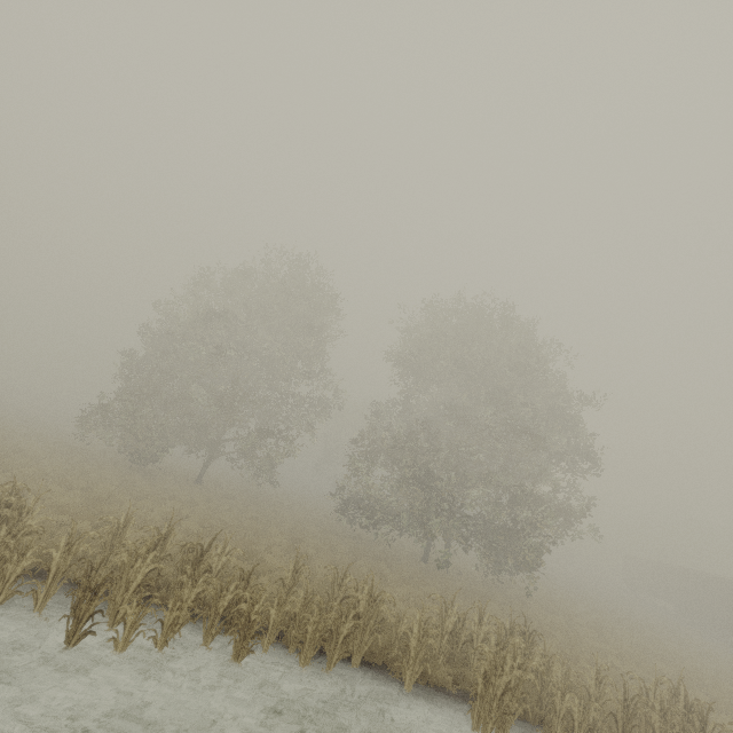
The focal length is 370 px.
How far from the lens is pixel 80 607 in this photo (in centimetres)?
637

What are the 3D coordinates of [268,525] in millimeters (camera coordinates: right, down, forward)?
(-5319, 8616, 19906)

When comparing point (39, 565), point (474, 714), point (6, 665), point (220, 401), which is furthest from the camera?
point (220, 401)

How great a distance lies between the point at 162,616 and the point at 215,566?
1.48 m

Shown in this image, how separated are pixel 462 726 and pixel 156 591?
7.63 meters

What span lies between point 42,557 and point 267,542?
8805 millimetres

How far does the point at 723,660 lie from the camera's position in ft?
73.7

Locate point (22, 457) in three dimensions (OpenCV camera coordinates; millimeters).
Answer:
(-15018, 3973, 15992)

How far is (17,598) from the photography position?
294 inches

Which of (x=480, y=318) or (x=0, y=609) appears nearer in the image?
(x=0, y=609)

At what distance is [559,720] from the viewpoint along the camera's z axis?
27.8 feet

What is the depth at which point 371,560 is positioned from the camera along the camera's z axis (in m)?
19.2

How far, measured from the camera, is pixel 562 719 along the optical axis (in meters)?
8.44

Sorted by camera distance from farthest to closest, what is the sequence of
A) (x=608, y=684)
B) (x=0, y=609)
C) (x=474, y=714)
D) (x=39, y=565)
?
1. (x=608, y=684)
2. (x=39, y=565)
3. (x=474, y=714)
4. (x=0, y=609)

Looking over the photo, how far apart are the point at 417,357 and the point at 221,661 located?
68.0 ft

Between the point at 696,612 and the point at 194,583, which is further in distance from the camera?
the point at 696,612

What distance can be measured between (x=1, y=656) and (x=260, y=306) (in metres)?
21.1

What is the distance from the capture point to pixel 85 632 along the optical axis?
21.5 feet

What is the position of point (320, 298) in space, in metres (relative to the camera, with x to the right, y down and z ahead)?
(-3.35, -4.92, 26.44)

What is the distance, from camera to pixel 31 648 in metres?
6.33
